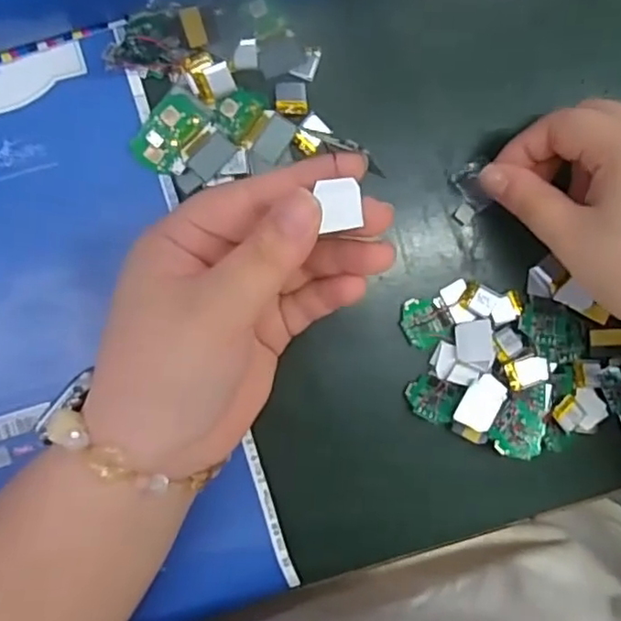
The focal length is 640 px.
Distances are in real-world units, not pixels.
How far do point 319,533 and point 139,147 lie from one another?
205mm

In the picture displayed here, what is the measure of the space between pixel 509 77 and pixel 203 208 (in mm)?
179

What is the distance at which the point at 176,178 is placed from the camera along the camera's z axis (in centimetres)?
30.1

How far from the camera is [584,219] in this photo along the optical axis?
0.259m

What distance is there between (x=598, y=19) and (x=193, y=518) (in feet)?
1.090

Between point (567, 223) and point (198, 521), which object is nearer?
point (567, 223)

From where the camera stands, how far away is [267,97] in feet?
0.989

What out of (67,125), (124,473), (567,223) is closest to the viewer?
(124,473)

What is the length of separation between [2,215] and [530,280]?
25.4cm

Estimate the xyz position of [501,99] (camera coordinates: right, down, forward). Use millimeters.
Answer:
(98, -108, 313)

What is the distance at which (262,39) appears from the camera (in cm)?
30.0

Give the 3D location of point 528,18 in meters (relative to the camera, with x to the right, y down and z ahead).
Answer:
(0.110, -0.148, 0.308)

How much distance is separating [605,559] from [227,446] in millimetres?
283

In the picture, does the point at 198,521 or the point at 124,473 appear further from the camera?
the point at 198,521

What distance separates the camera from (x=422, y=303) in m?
0.315

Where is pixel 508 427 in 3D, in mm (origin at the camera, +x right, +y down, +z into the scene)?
(98, 57, 306)

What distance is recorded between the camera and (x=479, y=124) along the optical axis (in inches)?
12.35

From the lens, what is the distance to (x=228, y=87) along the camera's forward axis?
0.961 feet

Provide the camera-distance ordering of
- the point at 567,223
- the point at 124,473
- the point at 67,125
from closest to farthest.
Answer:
the point at 124,473 → the point at 567,223 → the point at 67,125

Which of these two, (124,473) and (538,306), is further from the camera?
(538,306)

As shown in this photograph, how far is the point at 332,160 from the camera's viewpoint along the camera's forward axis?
0.222 meters

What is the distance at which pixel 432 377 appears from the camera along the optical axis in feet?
1.037
